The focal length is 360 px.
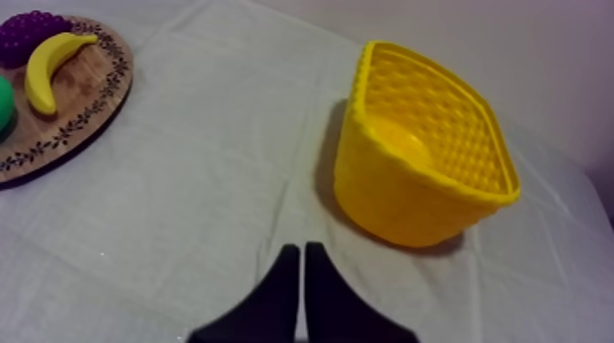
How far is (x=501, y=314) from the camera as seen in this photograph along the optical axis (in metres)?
0.325

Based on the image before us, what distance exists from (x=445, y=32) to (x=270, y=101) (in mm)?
362

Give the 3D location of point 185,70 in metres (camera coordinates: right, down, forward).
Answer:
(-0.166, -0.130, 0.416)

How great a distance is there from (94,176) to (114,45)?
19.6 cm

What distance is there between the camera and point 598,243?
0.501 metres

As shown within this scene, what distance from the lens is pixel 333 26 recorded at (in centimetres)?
60.7

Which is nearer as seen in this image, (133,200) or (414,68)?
(133,200)

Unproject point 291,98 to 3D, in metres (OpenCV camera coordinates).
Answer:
(-0.033, -0.093, 0.441)

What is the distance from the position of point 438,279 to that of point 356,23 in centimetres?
46.3

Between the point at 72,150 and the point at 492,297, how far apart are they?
1.505 feet

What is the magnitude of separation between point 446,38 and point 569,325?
1.674ft

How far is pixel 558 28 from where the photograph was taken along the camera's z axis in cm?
50.6

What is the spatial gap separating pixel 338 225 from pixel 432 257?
10.7 centimetres

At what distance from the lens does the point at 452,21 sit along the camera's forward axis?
21.88 inches

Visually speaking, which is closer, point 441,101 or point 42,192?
point 42,192

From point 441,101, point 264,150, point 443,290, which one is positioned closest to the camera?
point 443,290

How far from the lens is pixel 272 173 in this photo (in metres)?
0.352

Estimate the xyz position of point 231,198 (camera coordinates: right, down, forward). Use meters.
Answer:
(-0.077, 0.023, 0.316)

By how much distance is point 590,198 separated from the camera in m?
0.599

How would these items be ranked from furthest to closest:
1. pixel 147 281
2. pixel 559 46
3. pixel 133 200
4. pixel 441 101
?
pixel 559 46
pixel 441 101
pixel 133 200
pixel 147 281

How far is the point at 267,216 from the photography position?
0.316 m

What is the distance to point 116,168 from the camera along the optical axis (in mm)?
293

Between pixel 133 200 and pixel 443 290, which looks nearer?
pixel 133 200
